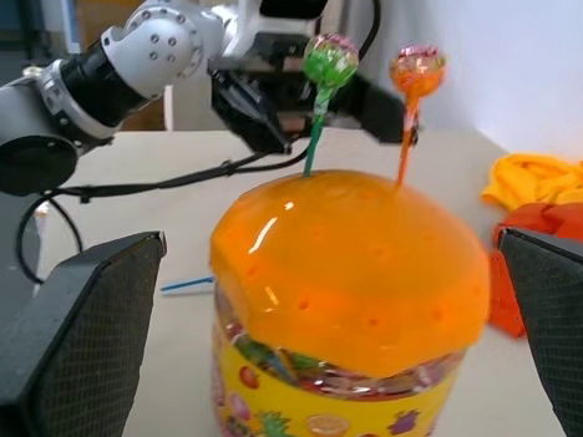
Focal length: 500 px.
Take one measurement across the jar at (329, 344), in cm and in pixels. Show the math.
Actual span ≈ 12.6 cm
Endpoints: (213, 344), (471, 344)
Span in the image = 471 − 213 = 258 px
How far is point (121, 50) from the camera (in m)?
0.339
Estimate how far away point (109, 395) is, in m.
0.073
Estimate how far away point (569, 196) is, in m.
0.690
